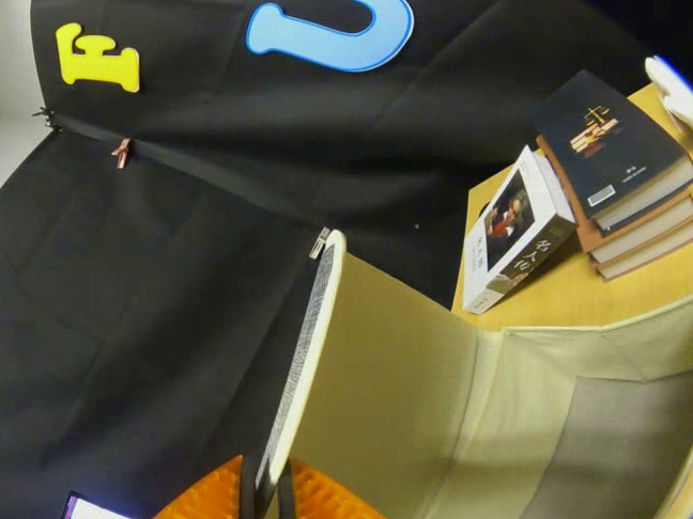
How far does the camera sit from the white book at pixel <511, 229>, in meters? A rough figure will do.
0.47 m
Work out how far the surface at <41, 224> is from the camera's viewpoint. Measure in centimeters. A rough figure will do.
79 cm
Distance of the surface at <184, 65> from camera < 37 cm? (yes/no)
no
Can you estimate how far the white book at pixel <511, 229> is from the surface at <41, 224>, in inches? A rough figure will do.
48 in
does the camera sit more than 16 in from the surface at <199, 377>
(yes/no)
yes
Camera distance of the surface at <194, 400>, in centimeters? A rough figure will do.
75 cm
